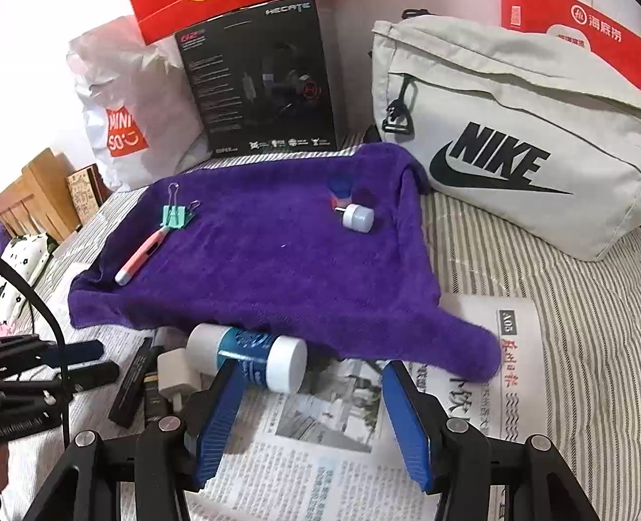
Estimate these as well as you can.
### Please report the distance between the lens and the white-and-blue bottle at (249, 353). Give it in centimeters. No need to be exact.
~17 centimeters.

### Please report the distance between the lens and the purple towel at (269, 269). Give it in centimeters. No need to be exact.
~26 centimeters.

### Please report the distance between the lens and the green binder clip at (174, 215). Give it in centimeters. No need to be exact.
~33 centimeters.

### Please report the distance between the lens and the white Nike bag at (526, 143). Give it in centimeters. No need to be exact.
~20 centimeters.

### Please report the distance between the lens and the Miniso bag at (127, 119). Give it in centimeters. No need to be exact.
~33 centimeters.

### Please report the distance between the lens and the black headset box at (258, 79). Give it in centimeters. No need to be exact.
~35 centimeters.

